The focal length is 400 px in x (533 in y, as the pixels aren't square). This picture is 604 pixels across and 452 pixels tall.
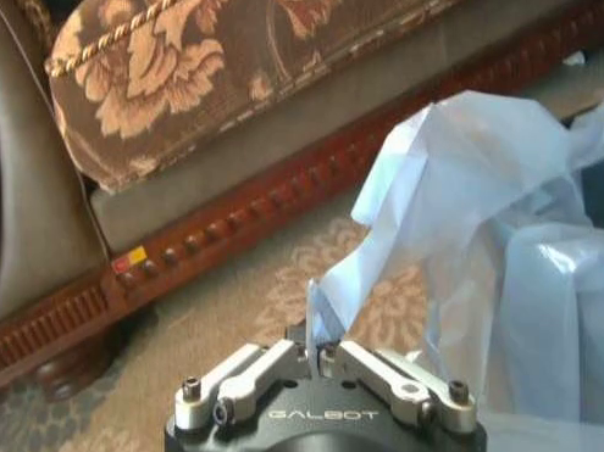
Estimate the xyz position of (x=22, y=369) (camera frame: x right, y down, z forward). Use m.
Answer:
(-0.474, 0.183, 0.664)

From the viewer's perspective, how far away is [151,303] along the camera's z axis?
0.864 metres

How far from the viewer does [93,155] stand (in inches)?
21.83

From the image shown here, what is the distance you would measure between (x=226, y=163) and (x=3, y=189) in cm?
34.1

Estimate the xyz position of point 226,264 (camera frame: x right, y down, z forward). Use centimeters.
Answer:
(-16.6, 6.3, 87.1)

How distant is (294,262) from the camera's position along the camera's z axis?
31.16 inches

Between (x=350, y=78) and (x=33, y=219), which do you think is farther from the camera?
(x=350, y=78)

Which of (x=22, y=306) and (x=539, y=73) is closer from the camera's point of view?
(x=22, y=306)

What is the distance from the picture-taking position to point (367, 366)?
0.147 m

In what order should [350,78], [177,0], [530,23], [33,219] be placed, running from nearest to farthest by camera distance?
[177,0] < [33,219] < [350,78] < [530,23]

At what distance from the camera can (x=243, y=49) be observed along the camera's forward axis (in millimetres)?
565

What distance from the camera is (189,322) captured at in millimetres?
773

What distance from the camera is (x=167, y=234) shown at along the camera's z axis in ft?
2.238

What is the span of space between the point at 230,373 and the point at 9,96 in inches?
24.13

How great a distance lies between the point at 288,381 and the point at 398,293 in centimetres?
51.4

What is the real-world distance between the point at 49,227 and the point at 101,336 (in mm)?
205

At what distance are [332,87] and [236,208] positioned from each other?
23.7 centimetres

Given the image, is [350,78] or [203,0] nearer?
[203,0]

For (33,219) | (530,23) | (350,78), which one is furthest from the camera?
(530,23)

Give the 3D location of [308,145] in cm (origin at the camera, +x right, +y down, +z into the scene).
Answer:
(1.1, -11.1, 72.5)

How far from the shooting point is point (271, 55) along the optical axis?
0.576 m

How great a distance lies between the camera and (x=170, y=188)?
26.36 inches

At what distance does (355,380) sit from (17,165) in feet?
2.093
